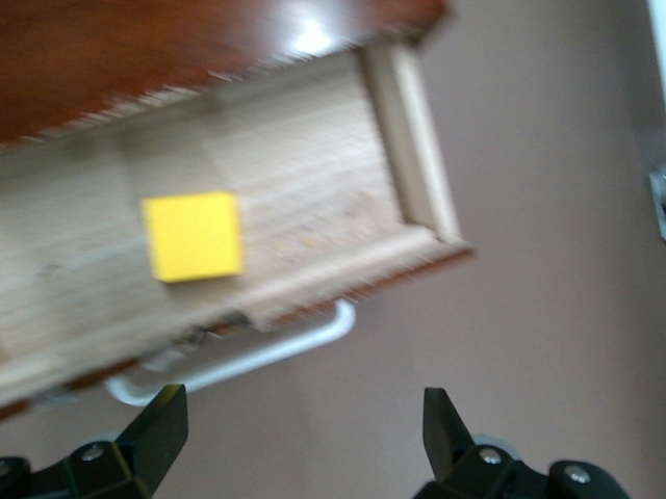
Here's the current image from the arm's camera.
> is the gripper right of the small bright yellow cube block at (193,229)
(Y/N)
Y
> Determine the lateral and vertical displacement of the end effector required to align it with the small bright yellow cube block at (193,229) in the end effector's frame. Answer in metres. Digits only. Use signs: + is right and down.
-0.071, -0.064
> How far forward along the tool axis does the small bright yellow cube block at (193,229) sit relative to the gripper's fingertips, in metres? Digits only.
0.078
